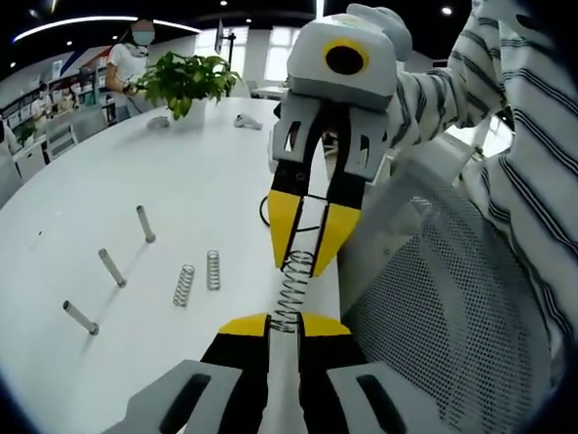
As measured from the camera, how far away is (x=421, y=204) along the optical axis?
0.727 feet

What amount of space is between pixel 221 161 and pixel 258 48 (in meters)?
5.649

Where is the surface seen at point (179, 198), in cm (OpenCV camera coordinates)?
(-20.3, -3.5, 34.4)

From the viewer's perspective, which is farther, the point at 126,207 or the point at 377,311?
the point at 126,207

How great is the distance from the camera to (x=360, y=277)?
269 millimetres

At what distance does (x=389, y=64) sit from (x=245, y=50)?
605.1cm

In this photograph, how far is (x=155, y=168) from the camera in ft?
1.402

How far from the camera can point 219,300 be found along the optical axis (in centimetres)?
20.8

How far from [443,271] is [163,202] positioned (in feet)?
1.419

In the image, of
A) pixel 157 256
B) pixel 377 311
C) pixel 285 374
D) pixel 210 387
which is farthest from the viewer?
pixel 157 256

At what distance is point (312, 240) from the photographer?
0.310 meters

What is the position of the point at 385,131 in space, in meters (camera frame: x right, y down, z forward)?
(0.072, -0.064, 0.132)

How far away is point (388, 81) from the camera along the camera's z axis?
10.1cm

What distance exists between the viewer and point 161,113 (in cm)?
100.0

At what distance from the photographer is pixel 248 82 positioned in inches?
117.45

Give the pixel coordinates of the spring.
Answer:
[292, 290]

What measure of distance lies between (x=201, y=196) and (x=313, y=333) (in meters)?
0.338

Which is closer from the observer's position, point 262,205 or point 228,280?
point 228,280
